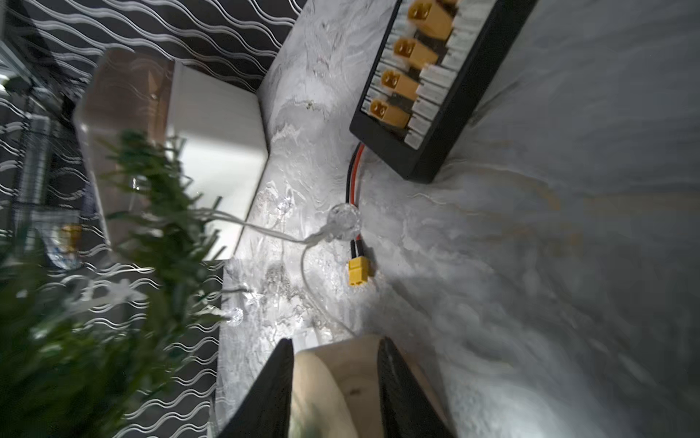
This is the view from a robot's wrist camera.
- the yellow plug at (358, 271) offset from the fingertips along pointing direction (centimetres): 7.0
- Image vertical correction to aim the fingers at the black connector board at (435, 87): up
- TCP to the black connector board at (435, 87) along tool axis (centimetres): 6.5
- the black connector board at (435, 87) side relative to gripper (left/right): right
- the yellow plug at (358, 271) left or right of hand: right
